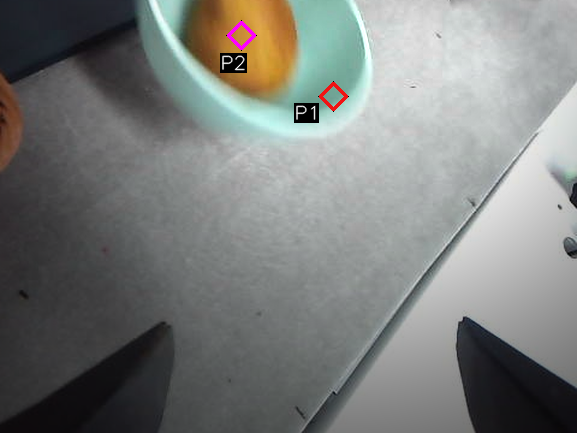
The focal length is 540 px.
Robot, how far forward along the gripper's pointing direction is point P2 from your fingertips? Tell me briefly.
0.204 metres.

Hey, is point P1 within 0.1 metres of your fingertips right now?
no

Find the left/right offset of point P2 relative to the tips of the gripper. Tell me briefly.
0.042 metres left, more or less.

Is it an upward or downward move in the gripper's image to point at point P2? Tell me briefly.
Up, as the camera sees it.

